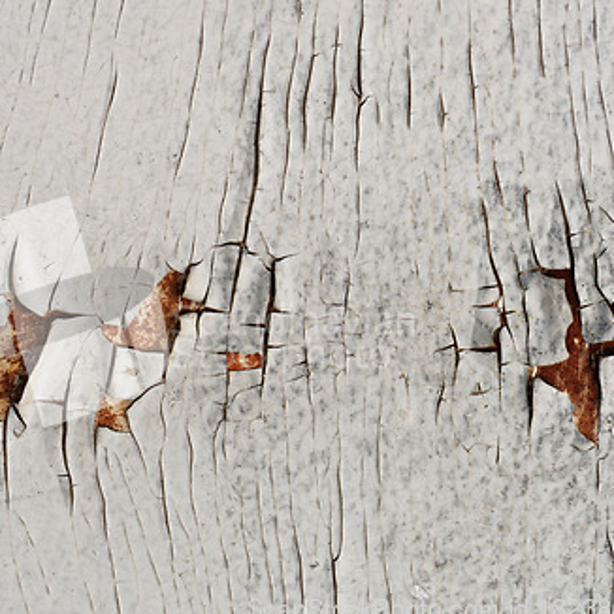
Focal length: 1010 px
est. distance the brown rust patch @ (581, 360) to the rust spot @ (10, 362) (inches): 4.3
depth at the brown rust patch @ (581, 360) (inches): 7.6
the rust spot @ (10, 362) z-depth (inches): 7.6
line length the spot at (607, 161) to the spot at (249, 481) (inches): 3.6
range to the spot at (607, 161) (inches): 7.5
